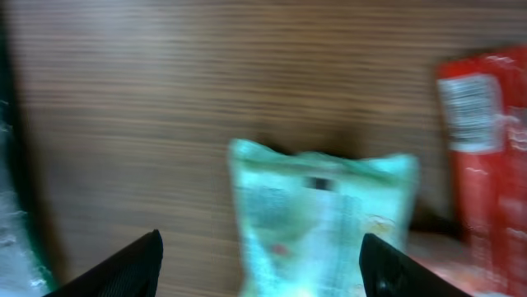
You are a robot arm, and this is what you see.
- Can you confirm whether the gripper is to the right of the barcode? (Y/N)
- N
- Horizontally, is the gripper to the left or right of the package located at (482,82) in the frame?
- Left
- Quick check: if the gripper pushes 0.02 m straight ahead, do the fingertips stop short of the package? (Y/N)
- Y
